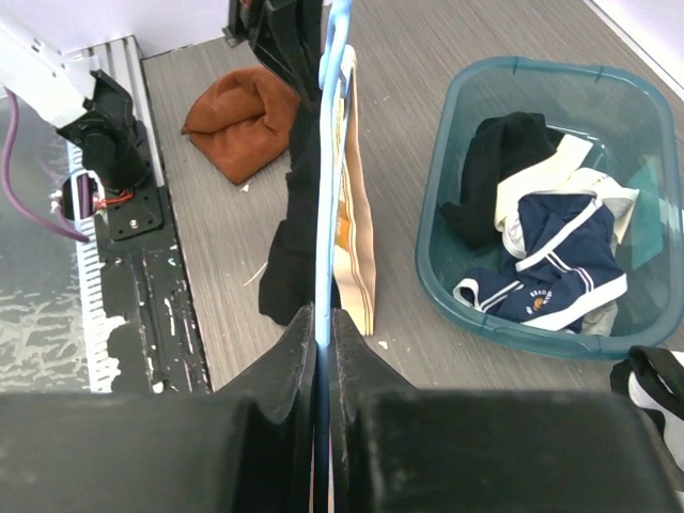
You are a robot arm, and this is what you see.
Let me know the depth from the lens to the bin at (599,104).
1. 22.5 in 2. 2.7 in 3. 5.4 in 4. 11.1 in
1
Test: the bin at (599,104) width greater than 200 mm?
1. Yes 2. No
1
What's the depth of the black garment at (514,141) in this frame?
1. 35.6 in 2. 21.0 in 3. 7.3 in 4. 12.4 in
2
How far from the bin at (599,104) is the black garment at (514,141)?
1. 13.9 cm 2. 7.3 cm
1
